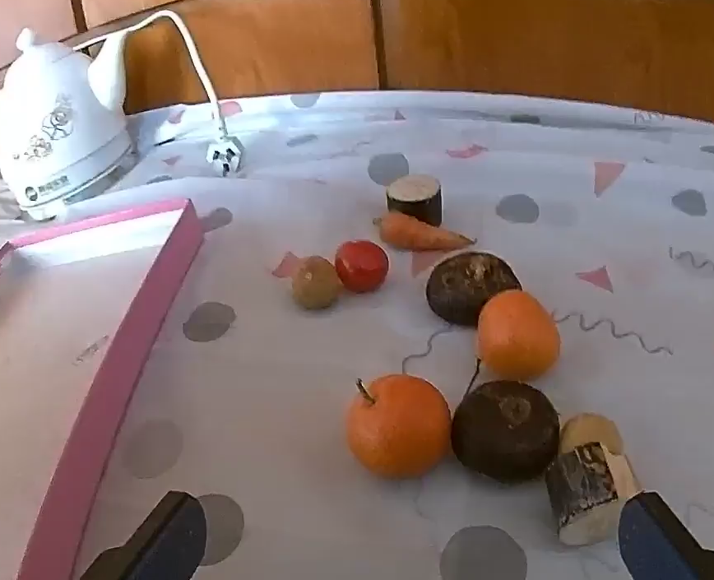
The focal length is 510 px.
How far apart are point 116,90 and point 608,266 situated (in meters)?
0.482

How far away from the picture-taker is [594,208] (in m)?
0.335

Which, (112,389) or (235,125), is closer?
(112,389)

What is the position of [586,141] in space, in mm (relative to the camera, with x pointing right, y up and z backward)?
(204, 140, -416)

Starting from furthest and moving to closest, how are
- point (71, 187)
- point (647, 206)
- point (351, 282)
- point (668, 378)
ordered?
point (71, 187) > point (647, 206) > point (351, 282) > point (668, 378)

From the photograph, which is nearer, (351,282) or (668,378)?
(668,378)

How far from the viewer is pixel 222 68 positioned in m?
0.528

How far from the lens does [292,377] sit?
23.5 cm

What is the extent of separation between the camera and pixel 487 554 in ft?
0.509

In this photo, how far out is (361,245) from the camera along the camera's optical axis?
28.2 cm

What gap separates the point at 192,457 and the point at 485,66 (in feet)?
1.458

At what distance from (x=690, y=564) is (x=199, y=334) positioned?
24.8 centimetres

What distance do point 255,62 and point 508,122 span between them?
0.280 metres

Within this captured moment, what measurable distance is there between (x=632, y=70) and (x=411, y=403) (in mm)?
443

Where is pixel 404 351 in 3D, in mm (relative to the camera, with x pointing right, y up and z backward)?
(23, -30, -243)

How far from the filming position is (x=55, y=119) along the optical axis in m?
0.415

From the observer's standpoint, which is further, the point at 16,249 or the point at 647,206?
the point at 16,249

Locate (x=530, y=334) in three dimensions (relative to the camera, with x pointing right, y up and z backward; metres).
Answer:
(0.073, -0.018, -0.205)

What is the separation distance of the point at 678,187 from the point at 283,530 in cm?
35.4

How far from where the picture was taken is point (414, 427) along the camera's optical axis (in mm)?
172

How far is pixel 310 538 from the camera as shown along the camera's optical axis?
168 millimetres

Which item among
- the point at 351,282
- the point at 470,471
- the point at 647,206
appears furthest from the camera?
the point at 647,206

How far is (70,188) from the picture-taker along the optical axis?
0.457m
